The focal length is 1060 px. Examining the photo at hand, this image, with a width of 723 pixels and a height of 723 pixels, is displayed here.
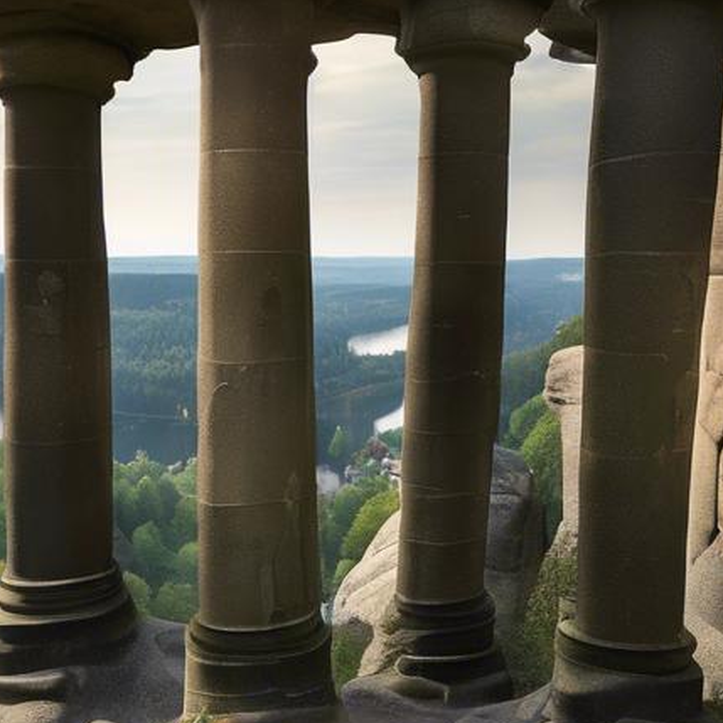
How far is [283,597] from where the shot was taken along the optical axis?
11.6 m

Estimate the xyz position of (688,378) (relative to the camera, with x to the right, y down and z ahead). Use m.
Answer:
(3.23, 0.22, 10.87)

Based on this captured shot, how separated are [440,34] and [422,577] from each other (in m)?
7.14

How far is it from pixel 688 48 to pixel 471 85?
4298 mm

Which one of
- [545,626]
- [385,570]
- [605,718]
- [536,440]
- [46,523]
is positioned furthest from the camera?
[536,440]

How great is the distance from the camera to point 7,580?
13676mm

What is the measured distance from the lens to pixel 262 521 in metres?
11.4

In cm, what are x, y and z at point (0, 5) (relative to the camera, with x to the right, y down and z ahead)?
(-404, -386, 1260)

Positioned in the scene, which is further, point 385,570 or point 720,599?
point 385,570

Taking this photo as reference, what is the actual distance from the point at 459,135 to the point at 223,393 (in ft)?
18.4

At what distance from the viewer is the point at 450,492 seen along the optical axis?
15.2 meters

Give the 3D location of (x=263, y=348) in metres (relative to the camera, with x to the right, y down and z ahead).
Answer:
(-1.04, -0.10, 11.36)

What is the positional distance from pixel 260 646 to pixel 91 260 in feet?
18.4

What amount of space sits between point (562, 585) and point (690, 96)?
13763 millimetres

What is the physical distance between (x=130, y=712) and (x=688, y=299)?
8.04m

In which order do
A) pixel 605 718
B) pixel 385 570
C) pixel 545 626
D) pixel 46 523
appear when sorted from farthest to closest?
pixel 385 570 > pixel 545 626 > pixel 46 523 > pixel 605 718

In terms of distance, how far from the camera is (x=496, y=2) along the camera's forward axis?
47.3ft

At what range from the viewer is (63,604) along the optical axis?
1342 centimetres

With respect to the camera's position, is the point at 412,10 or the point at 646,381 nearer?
the point at 646,381

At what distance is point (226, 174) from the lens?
37.4ft

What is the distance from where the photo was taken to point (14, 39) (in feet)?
43.8

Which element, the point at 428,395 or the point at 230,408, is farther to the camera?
the point at 428,395

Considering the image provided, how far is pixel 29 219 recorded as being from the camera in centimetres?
1358
